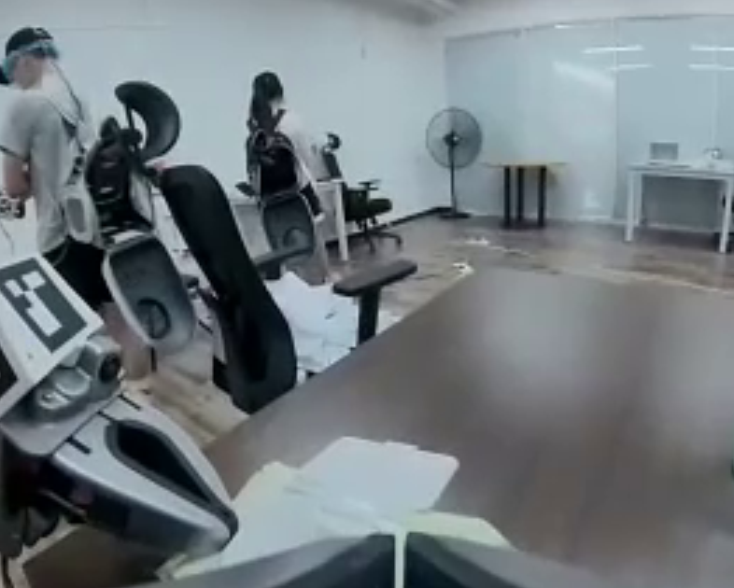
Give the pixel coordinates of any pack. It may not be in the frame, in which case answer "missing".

(334, 505)

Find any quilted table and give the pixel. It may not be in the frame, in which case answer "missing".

missing

